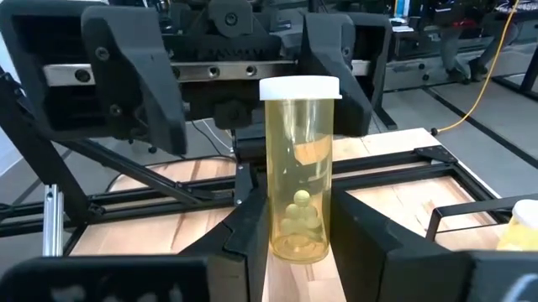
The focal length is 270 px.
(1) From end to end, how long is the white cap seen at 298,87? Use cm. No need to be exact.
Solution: 3 centimeters
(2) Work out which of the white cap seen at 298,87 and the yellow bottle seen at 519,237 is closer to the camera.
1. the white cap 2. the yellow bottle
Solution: 1. the white cap
